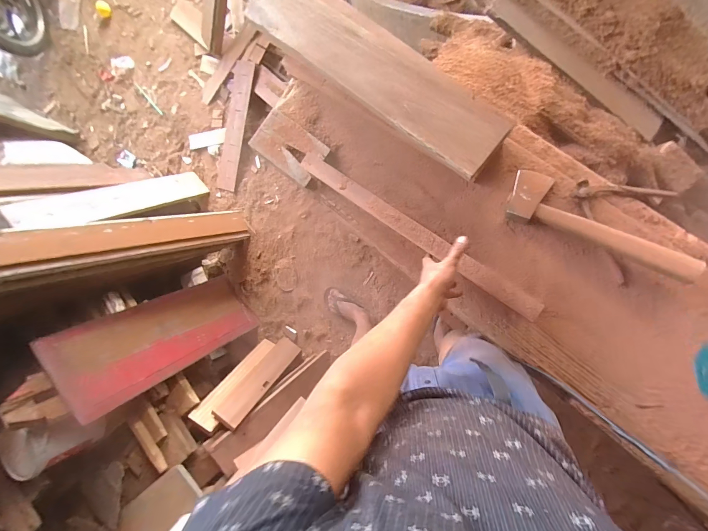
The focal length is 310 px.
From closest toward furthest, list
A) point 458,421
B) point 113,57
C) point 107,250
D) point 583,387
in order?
point 458,421 → point 583,387 → point 107,250 → point 113,57

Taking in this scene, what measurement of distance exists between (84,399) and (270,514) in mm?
1083

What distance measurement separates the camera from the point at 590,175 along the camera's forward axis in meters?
0.667

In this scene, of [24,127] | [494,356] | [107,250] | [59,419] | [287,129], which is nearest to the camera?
[494,356]

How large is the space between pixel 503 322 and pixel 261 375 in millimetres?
1035

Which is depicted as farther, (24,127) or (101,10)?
(101,10)

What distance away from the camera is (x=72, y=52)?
5.501 feet

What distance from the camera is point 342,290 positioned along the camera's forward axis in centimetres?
144.8

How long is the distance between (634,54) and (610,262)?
1.644 ft

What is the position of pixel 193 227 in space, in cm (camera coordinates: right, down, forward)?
(-70.4, -16.7, 135.2)

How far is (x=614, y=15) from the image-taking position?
27.31 inches

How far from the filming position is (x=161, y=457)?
1.143 metres

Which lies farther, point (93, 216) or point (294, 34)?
point (93, 216)

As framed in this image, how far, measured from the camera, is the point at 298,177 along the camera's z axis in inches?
30.92

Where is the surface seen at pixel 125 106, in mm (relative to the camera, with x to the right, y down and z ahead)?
(-1186, -828, 1607)

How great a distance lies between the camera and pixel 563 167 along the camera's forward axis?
683 mm

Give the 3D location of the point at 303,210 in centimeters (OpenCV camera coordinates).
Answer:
(-23.5, -25.5, 143.4)

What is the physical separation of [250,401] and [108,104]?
1.703 meters

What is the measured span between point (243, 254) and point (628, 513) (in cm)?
193.4

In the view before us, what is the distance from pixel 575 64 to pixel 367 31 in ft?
1.872

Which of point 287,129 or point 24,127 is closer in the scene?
point 287,129

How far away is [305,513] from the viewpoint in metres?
0.220

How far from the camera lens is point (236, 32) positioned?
140.5 cm
